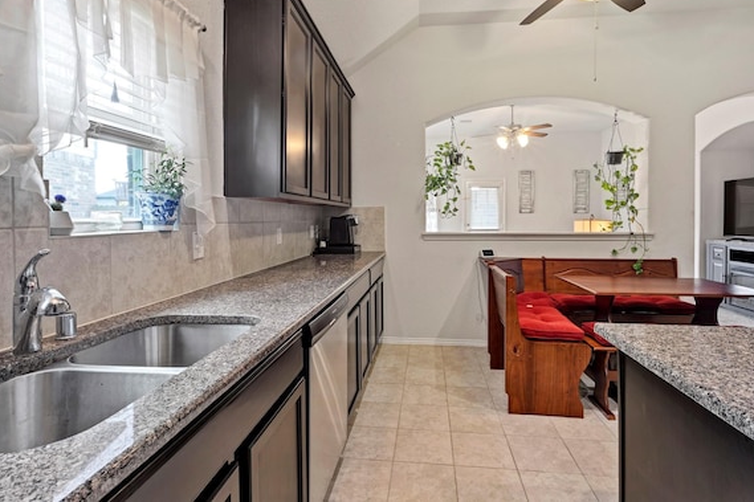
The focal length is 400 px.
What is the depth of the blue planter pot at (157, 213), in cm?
159.4
